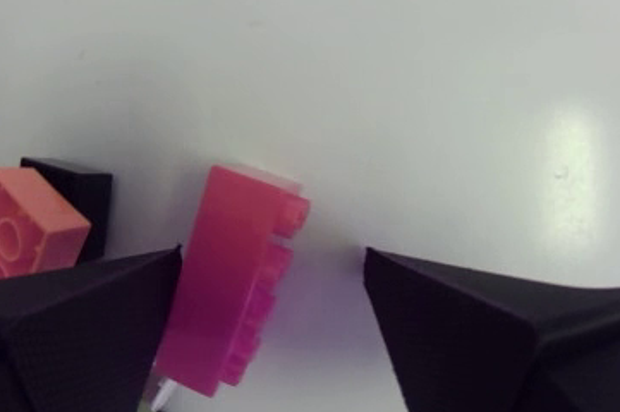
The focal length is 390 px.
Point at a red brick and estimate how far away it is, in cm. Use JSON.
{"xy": [234, 280], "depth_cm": 9.5}
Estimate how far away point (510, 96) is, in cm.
10.7
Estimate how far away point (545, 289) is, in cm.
6.2
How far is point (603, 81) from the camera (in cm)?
9.9
